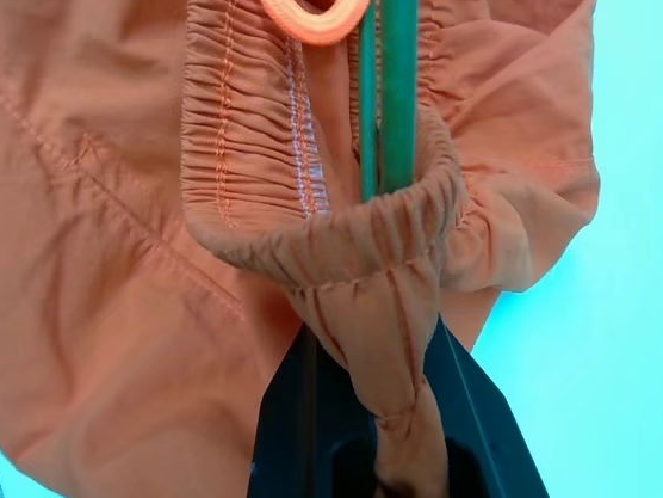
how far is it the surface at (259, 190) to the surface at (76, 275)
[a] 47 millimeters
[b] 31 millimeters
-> a
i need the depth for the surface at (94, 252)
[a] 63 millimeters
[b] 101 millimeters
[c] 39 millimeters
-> b
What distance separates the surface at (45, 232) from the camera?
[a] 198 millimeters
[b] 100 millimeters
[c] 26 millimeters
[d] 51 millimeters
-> b
